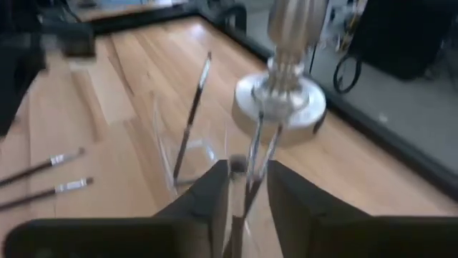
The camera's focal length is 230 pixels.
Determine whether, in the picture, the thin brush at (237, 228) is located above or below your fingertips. below
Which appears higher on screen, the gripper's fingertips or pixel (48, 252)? the gripper's fingertips
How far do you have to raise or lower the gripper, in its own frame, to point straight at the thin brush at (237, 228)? 11.4 centimeters down
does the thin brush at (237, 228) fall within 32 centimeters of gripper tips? yes
